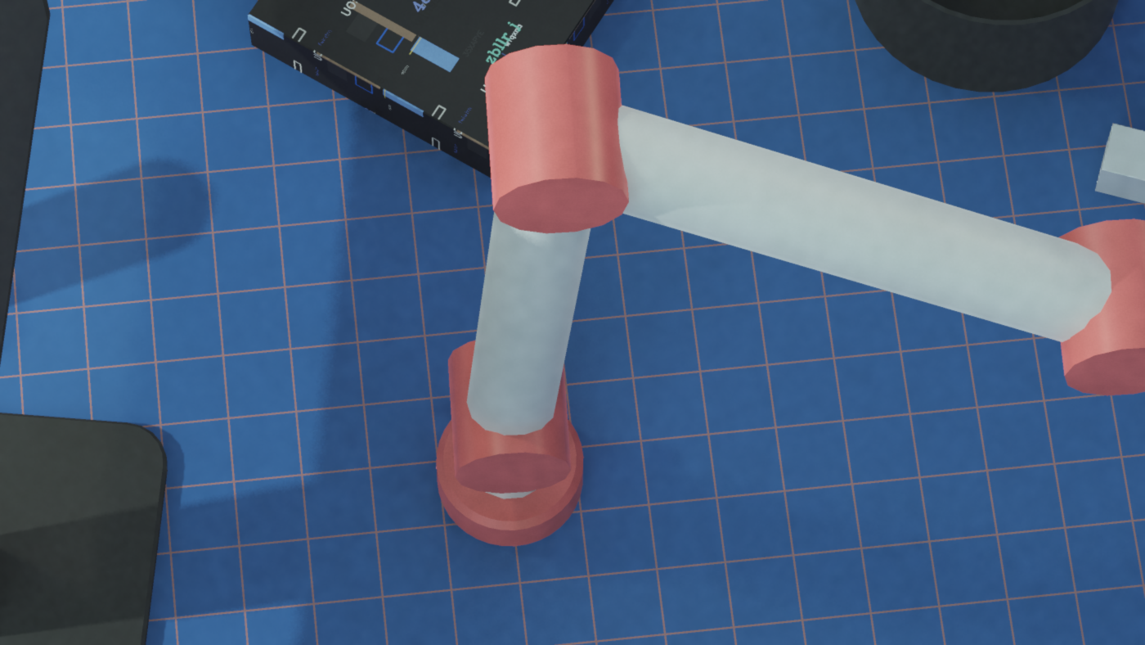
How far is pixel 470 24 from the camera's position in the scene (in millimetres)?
2479

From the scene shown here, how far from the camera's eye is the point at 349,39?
2.474 m

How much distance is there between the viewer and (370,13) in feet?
8.140

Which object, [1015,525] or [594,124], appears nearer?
[594,124]

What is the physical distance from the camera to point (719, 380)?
243.8 centimetres

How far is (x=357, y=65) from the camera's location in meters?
2.468

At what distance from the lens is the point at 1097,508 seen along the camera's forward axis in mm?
2410

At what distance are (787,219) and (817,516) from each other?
16.99 inches

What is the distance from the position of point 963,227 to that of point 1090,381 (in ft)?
0.376

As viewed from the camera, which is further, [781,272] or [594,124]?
[781,272]

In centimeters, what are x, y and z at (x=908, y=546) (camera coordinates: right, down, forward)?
(19.2, 12.8, 240.0)

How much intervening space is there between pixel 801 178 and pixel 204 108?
593mm

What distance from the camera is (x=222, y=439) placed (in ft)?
7.944

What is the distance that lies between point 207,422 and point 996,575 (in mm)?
463

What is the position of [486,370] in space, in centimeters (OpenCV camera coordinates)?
(-4.6, 2.5, 221.7)

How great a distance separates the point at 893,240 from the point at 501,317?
0.739ft

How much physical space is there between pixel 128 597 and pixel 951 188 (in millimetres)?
544

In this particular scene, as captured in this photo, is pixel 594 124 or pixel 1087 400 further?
pixel 1087 400

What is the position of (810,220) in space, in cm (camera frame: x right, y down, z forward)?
(11.4, -4.9, 201.2)

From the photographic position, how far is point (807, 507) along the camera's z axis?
94.84 inches

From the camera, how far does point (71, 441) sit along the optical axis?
7.904 ft
